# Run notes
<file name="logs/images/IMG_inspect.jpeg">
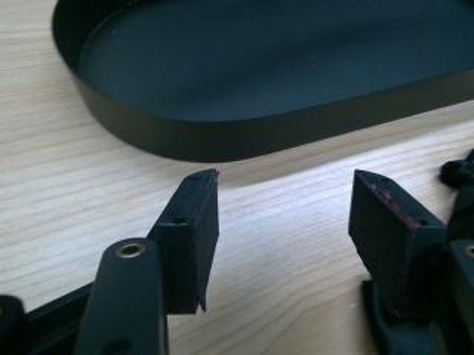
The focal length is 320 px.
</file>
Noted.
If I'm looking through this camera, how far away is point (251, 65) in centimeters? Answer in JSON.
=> {"value_cm": 18.9}
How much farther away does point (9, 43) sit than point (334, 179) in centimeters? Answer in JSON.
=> {"value_cm": 4.3}
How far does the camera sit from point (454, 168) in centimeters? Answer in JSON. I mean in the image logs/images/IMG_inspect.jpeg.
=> {"value_cm": 14.9}
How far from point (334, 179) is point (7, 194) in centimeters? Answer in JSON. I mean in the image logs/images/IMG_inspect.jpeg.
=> {"value_cm": 14.6}
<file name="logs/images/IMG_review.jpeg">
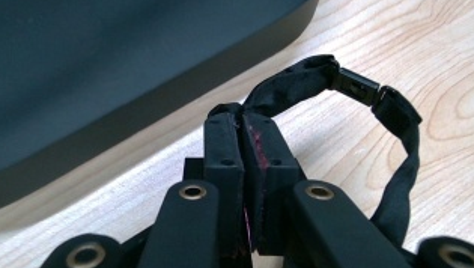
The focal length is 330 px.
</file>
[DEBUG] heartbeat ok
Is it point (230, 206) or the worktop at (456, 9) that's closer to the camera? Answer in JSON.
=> {"value": "point (230, 206)"}
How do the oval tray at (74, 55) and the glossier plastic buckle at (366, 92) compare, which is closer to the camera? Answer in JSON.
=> {"value": "glossier plastic buckle"}
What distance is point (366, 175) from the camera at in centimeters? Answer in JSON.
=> {"value_cm": 15.9}
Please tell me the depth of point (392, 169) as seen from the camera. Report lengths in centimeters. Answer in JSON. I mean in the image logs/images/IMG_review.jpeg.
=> {"value_cm": 16.1}
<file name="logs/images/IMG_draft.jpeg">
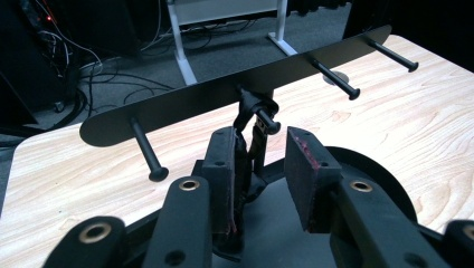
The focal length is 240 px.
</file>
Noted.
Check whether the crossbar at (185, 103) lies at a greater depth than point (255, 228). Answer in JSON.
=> {"value": false}
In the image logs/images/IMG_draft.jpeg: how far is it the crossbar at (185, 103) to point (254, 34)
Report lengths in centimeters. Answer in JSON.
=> {"value_cm": 189.9}
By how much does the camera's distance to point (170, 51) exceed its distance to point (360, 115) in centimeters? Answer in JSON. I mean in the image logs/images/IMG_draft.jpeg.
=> {"value_cm": 131.9}
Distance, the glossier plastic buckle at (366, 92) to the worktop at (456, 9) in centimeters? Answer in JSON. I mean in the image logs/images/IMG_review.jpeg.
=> {"value_cm": 13.0}
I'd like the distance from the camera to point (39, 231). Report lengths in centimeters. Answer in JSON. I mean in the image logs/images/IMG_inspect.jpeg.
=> {"value_cm": 13.5}
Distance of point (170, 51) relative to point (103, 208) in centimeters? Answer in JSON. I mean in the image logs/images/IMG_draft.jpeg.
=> {"value_cm": 160.3}
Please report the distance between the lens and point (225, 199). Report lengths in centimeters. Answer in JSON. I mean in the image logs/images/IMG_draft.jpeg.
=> {"value_cm": 7.7}
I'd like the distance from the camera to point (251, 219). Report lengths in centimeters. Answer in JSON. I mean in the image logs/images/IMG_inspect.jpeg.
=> {"value_cm": 14.0}
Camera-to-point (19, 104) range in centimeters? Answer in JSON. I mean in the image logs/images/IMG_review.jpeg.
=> {"value_cm": 15.7}
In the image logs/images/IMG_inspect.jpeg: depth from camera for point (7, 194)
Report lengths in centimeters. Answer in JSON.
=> {"value_cm": 14.3}
